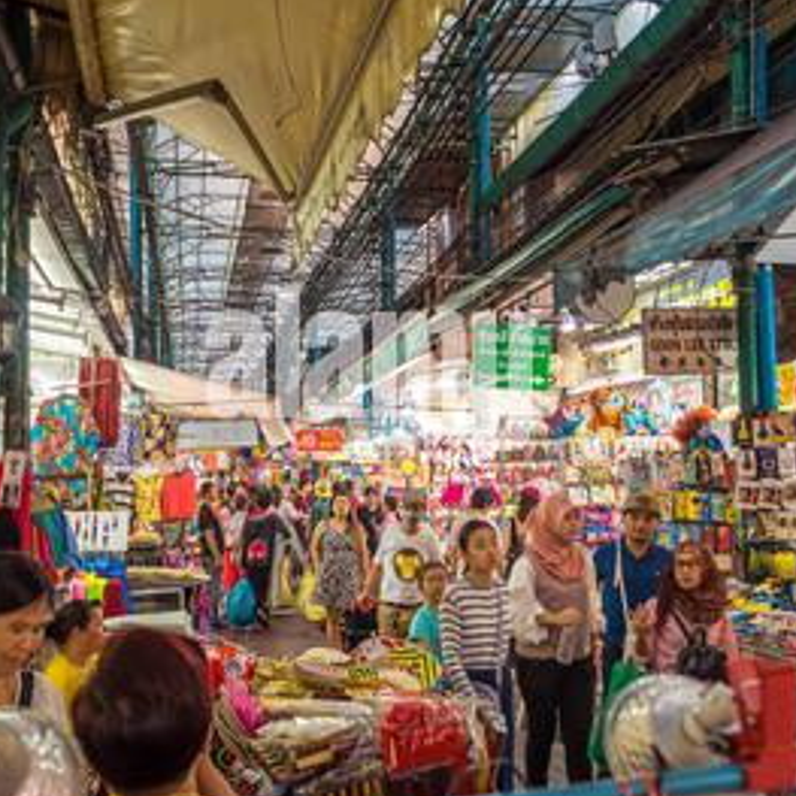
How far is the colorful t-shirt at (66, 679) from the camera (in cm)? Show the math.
Endpoints: (88, 664), (65, 705)
Actual size ≈ 17.7 cm
Apparent size = √((88 − 65)² + (705 − 664)²) = 47 px
Focal length ≈ 1010 px
Distance from the camera = focal length × actual size / apparent size = 1010 × 17.7 / 47 = 380.4 cm
